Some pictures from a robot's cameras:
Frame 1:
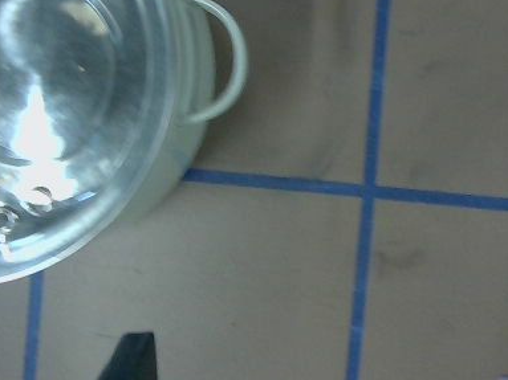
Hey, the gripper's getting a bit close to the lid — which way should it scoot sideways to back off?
right
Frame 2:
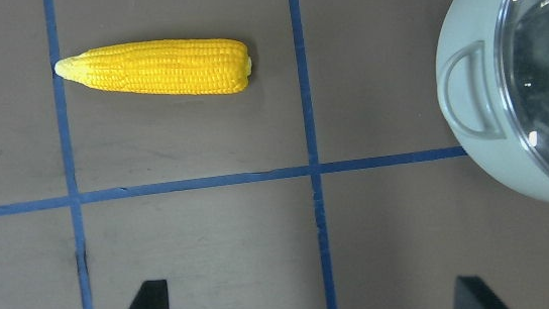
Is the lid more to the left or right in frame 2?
right
